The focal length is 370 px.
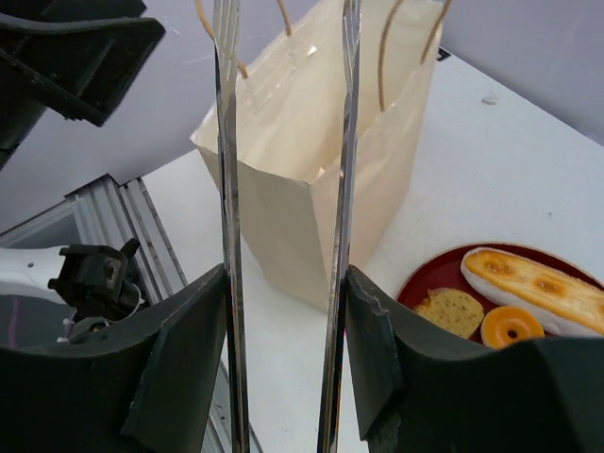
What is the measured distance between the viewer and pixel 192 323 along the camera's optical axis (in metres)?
0.098

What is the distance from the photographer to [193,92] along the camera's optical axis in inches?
28.35

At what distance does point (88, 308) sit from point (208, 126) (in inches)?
12.96

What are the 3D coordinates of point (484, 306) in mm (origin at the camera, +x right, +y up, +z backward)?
(244, -99, -491)

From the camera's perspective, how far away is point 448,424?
52 mm

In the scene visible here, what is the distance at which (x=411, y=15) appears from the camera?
1.270 ft

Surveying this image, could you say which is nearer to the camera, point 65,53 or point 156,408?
point 156,408

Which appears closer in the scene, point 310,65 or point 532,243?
point 310,65

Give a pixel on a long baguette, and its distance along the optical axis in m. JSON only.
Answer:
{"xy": [533, 283], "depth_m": 0.462}

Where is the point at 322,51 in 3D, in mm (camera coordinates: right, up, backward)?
(23, 212, -432)

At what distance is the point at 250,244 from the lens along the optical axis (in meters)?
0.462

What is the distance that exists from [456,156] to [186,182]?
50.3 centimetres

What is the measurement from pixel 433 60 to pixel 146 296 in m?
0.525

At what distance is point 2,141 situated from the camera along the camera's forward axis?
279mm

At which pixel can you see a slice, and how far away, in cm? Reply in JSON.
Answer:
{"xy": [451, 310], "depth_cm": 48.2}

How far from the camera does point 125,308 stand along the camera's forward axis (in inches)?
21.23

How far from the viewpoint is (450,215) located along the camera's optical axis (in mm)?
586

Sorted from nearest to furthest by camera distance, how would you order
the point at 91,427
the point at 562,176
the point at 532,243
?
the point at 91,427 < the point at 532,243 < the point at 562,176

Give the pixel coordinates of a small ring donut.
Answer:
[510, 326]

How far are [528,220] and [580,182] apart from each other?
0.377 ft
